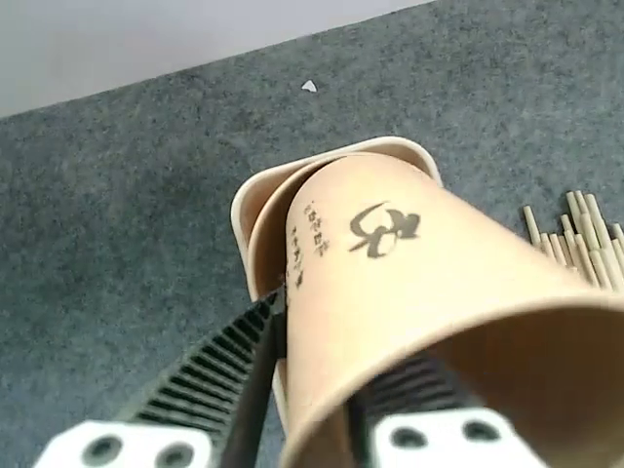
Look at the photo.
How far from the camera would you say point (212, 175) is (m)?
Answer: Roughly 0.326 metres
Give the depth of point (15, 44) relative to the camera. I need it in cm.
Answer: Roughly 30.8 centimetres
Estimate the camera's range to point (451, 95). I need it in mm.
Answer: Roughly 323 millimetres
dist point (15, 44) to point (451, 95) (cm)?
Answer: Roughly 31.3 centimetres
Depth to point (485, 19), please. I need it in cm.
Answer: Roughly 33.5 centimetres
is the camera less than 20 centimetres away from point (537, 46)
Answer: No
